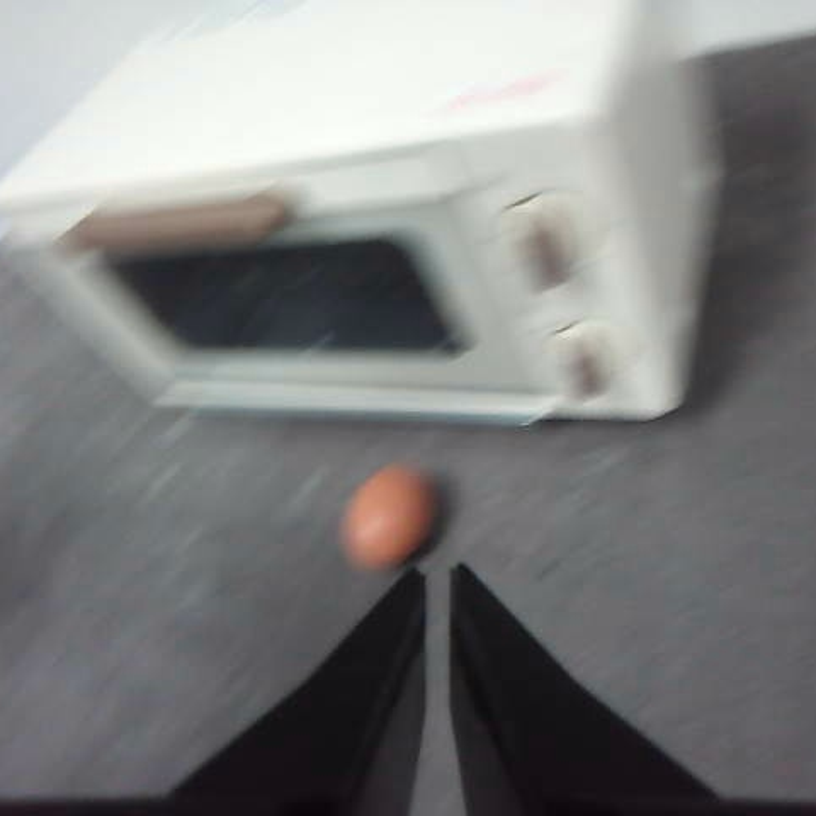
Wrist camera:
Is the oven at a distance of less than 20 cm from the tips of the gripper fingers? Yes or no?
No

How far left or right of the fingertips is the egg?
My estimate is 2.4 cm to the left.

How deep is the egg relative to the fingertips, in the gripper's pointing direction?
The egg is 24.8 cm ahead.

